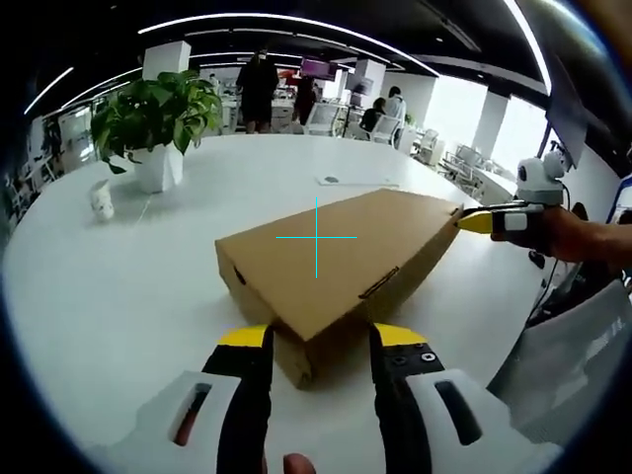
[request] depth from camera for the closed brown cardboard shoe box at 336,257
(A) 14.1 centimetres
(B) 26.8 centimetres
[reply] (A) 14.1 centimetres
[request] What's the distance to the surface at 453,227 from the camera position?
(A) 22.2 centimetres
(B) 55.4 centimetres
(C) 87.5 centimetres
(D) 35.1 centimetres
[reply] (A) 22.2 centimetres
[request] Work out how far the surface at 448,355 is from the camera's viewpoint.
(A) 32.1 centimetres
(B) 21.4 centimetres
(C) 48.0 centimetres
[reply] (B) 21.4 centimetres
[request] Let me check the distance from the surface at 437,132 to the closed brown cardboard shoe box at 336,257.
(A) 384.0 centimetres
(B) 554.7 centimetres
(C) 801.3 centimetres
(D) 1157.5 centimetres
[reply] (B) 554.7 centimetres
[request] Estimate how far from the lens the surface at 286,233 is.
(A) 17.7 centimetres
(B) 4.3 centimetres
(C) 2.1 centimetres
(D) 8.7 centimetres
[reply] (A) 17.7 centimetres
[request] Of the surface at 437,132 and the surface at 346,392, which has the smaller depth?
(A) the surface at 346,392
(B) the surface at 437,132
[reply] (A) the surface at 346,392
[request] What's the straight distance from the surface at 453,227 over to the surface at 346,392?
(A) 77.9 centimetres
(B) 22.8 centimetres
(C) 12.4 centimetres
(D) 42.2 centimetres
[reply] (B) 22.8 centimetres
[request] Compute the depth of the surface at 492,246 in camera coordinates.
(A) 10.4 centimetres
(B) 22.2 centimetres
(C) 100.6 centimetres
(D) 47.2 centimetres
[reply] (D) 47.2 centimetres
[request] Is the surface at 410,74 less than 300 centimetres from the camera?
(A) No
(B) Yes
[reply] (A) No
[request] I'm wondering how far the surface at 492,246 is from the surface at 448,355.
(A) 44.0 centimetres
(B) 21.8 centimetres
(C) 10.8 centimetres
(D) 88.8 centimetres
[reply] (A) 44.0 centimetres
